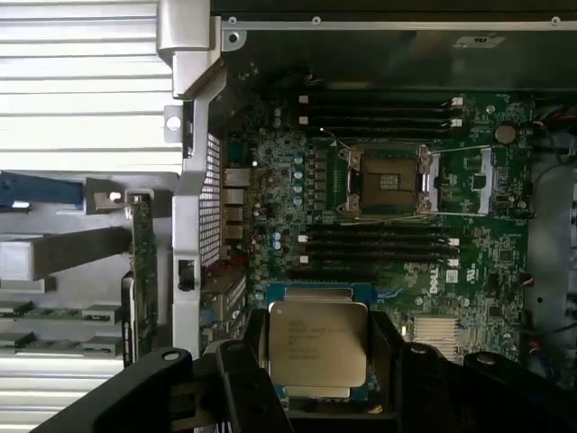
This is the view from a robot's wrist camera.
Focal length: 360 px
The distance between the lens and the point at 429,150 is 35.6 centimetres.
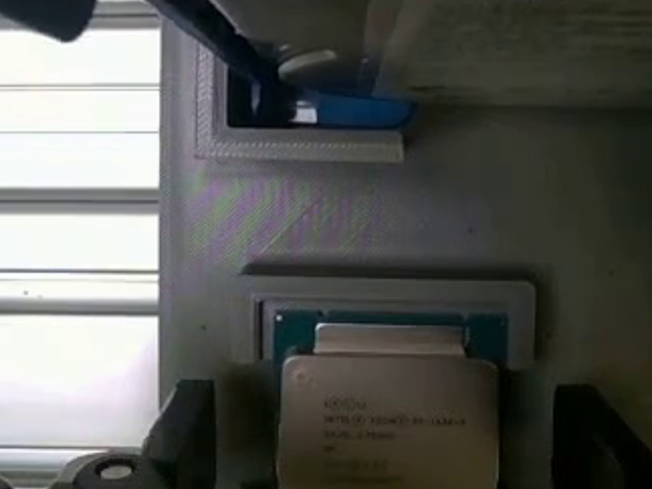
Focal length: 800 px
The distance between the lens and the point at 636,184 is 16.0 centimetres.
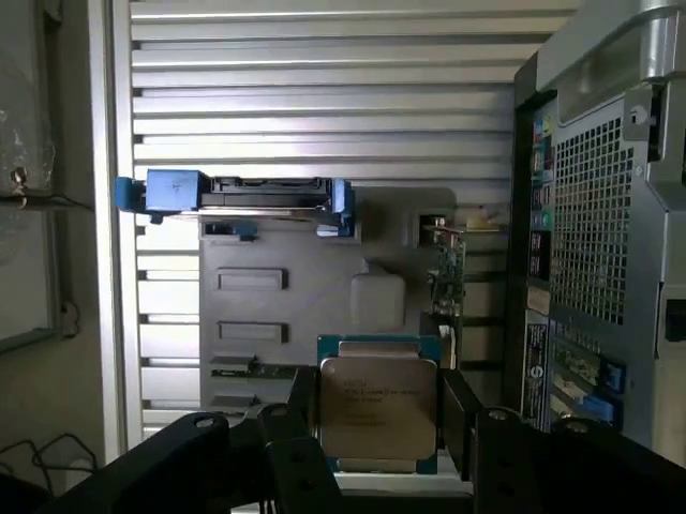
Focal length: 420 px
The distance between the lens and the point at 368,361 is 13.5 centimetres.
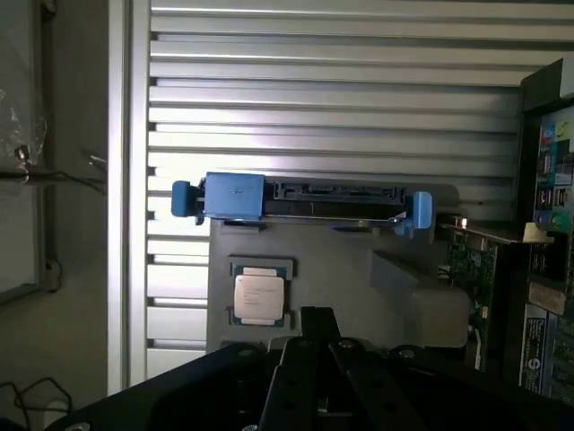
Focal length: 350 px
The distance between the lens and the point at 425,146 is 31.1 centimetres.
